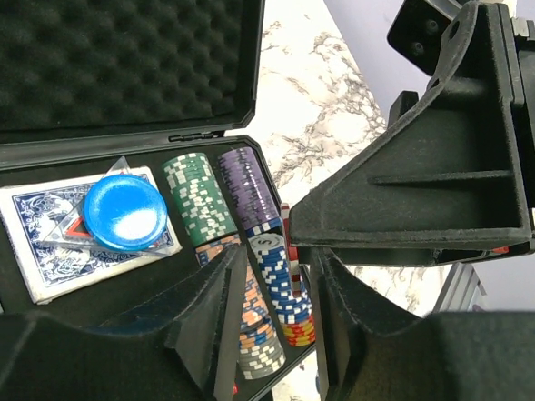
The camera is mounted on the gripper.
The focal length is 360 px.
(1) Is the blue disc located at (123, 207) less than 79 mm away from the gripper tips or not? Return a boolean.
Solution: false
